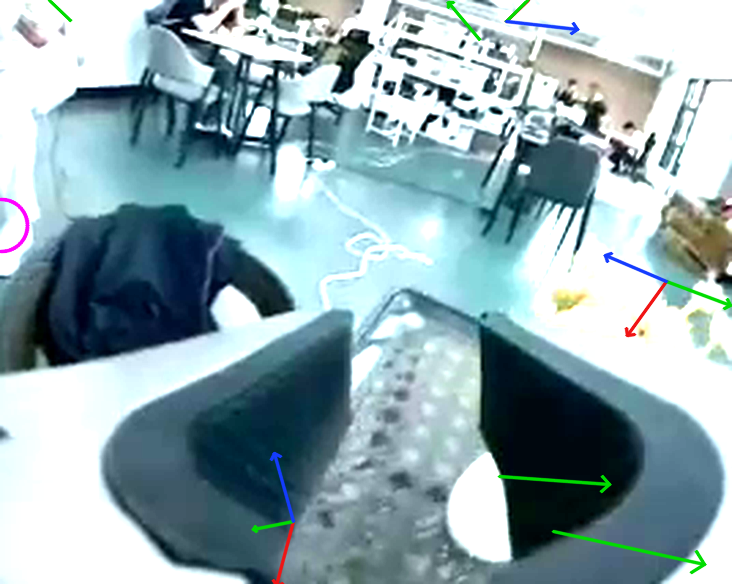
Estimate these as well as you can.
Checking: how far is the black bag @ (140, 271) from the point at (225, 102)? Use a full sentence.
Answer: The straight-line distance between the black bag @ (140, 271) and the point at (225, 102) is 2.41 m.
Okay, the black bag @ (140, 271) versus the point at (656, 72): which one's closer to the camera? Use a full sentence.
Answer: Of the black bag @ (140, 271) and the point at (656, 72), the camera is closer to the black bag @ (140, 271).
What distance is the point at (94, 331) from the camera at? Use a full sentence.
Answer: The point at (94, 331) has a depth from the camera of 0.62 m.
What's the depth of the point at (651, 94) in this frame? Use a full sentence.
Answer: The estimated depth of the point at (651, 94) from the camera is 4.40 m.
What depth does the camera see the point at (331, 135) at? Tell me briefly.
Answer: The point at (331, 135) sits 3.78 m from the camera.
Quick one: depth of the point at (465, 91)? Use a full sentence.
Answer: Measured from the camera, the point at (465, 91) is 4.26 m away.
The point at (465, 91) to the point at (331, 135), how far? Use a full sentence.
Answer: As the crow flies, the point at (465, 91) to the point at (331, 135) is 1.77 m.
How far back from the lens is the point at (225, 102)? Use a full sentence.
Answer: The camera sees the point at (225, 102) at a depth of 2.66 m.
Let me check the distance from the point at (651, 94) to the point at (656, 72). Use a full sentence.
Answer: Between the point at (651, 94) and the point at (656, 72), the distance is 0.33 m.
